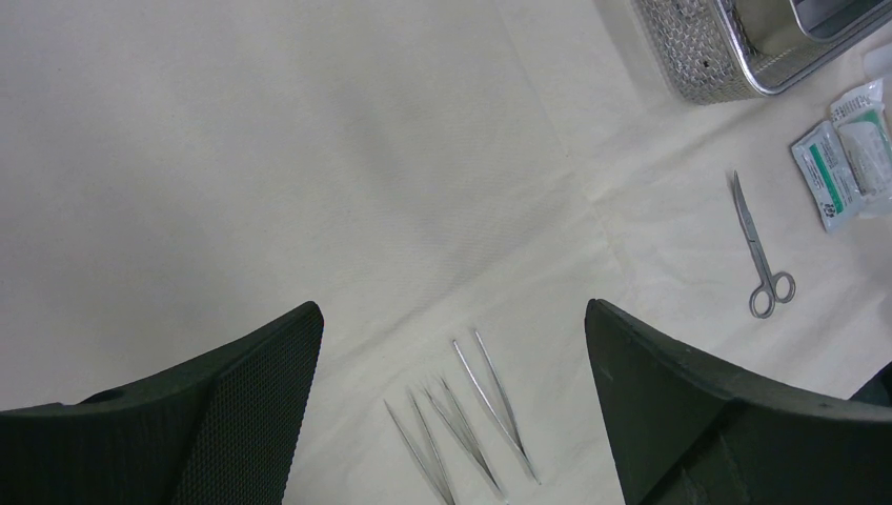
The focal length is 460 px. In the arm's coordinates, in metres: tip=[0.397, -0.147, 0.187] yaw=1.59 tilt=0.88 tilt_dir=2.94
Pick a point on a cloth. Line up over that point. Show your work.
Cloth: pixel (428, 163)
Where the gripper would land: (391, 278)
Error right in the image ≈ 0.024 m
Error up in the image ≈ 0.078 m
Image right, in the arm's axes = (cos(yaw), sin(yaw)) = (cos(1.59), sin(1.59)) = (-0.019, 1.000)
Image up, in the arm's axes = (-sin(yaw), cos(yaw)) = (-1.000, -0.019)
Move = error right * image right + error up * image up = 0.024 * (-0.019, 1.000) + 0.078 * (-1.000, -0.019) = (-0.078, 0.023) m
Target = tip + move = (0.397, -0.147) + (-0.078, 0.023) = (0.319, -0.124) m
Length of the move = sqrt((-0.078)^2 + 0.023^2) = 0.081 m
Lined up already (within 0.02 m)? 0.081 >= 0.02, so no
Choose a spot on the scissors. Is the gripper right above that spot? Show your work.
Scissors: pixel (769, 278)
Where the gripper would land: (391, 278)
Error right in the image ≈ 0.336 m
Error up in the image ≈ -0.006 m
Image right, in the arm's axes = (cos(yaw), sin(yaw)) = (cos(1.59), sin(1.59)) = (-0.019, 1.000)
Image up, in the arm's axes = (-sin(yaw), cos(yaw)) = (-1.000, -0.019)
Move = error right * image right + error up * image up = 0.336 * (-0.019, 1.000) + (-0.006) * (-1.000, -0.019) = (0.000, 0.336) m
Target = tip + move = (0.397, -0.147) + (0.000, 0.336) = (0.397, 0.189) m
Length of the move = sqrt(0.000^2 + 0.336^2) = 0.336 m
Lined up (within 0.02 m)? 0.336 >= 0.02, so no
